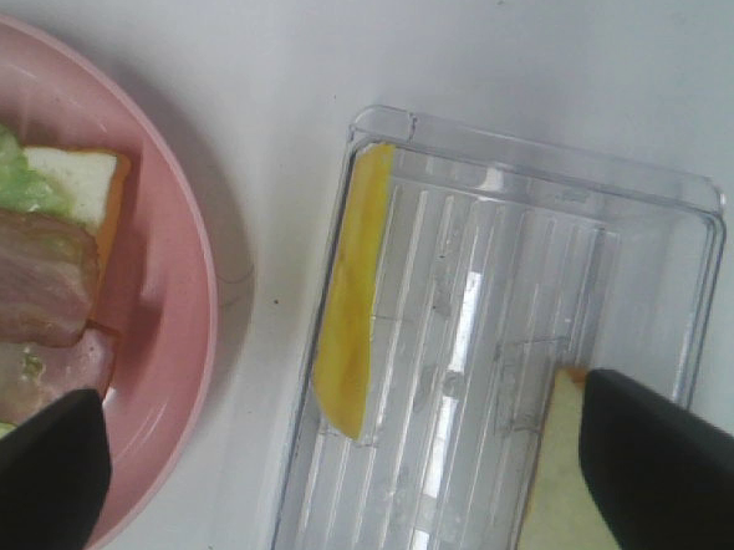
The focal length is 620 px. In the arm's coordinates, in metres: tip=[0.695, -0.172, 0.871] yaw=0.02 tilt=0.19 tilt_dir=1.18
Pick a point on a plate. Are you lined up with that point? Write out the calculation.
Plate: at (3, 69)
Spot straight below the gripper: (303, 275)
Error right in the image ~ -0.108 m
Error up in the image ~ 0.077 m
Image right, in the arm's axes = (cos(yaw), sin(yaw)) = (cos(0.02), sin(0.02)) = (1.000, 0.020)
Image up, in the arm's axes = (-sin(yaw), cos(yaw)) = (-0.020, 1.000)
Move = error right * image right + error up * image up = -0.108 * (1.000, 0.020) + 0.077 * (-0.020, 1.000) = (-0.110, 0.075) m
Goal = tip + move = (0.695, -0.172) + (-0.110, 0.075) = (0.585, -0.097) m
Length of the move = sqrt((-0.110)**2 + 0.075**2) = 0.133 m
Lined up (within 0.02 m)? 0.133 >= 0.02, so no
